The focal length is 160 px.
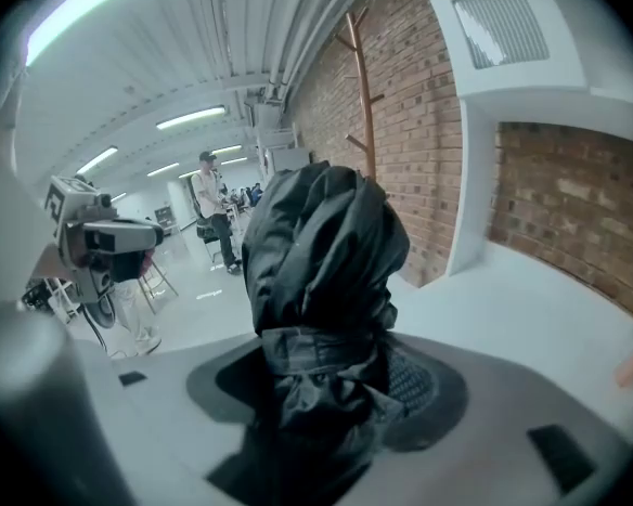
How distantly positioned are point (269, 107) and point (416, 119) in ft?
10.19

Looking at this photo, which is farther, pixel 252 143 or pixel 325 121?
pixel 252 143

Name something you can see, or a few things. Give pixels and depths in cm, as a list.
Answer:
- umbrella (320, 247): 7.6 cm

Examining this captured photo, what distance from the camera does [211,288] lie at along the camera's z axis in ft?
6.30

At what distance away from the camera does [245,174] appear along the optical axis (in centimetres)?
415.9

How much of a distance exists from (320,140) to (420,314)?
6.642 ft

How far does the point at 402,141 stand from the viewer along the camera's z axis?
29.21 inches

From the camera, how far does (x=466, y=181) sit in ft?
1.00

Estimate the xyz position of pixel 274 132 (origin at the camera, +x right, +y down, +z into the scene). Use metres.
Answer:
(-0.681, -1.935, 2.247)

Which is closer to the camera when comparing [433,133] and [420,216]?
[433,133]

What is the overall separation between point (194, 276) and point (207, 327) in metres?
1.32

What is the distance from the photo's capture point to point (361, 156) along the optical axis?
3.712ft

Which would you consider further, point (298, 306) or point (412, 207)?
point (412, 207)

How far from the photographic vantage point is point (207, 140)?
10.857 feet

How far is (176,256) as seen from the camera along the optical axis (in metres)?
3.21

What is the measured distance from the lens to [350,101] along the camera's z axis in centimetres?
99.7

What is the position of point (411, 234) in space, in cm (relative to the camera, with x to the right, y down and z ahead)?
(57.3, -11.1, 90.2)

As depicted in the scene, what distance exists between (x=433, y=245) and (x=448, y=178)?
1.163 ft
